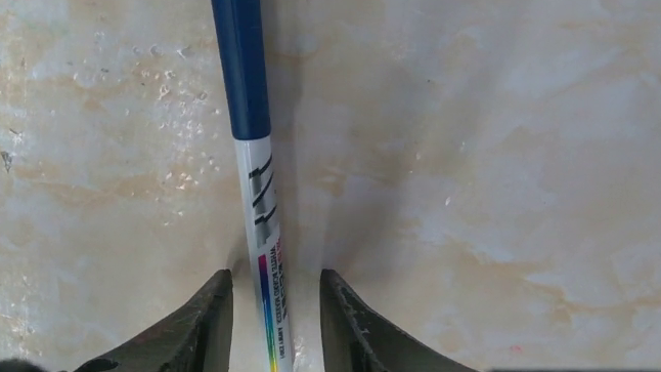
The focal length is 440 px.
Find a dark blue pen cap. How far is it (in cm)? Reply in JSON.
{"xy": [249, 129], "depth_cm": 12.2}
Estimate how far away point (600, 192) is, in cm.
13.2
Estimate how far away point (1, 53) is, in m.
0.127
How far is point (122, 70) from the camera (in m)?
0.126
